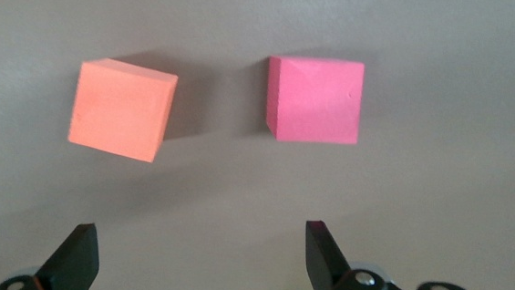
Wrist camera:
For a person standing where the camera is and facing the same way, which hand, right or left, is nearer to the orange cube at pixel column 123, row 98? Left
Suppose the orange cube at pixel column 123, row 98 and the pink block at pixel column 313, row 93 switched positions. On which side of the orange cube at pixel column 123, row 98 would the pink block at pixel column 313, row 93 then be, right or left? Left
